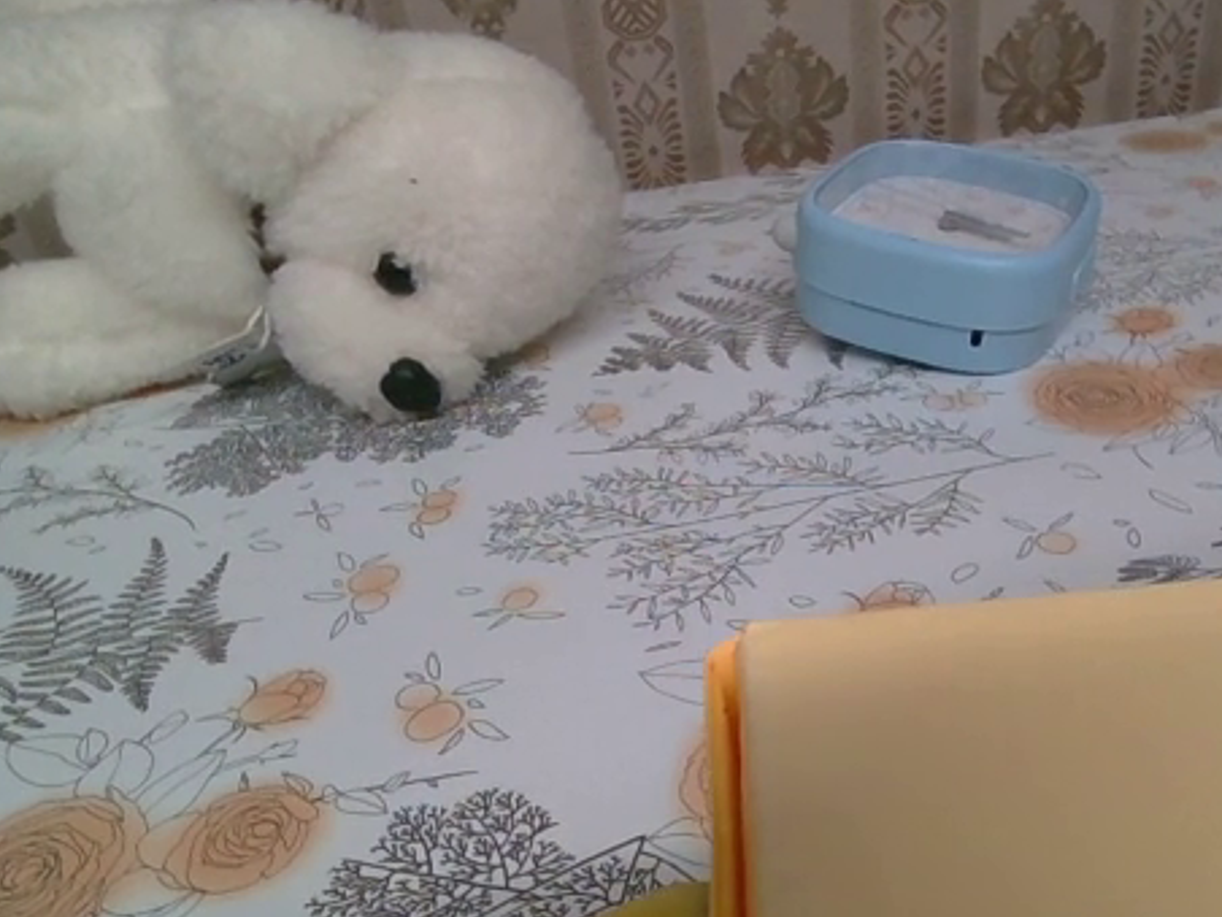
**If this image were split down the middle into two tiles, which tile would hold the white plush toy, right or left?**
left

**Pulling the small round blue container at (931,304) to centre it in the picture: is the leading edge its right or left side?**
left

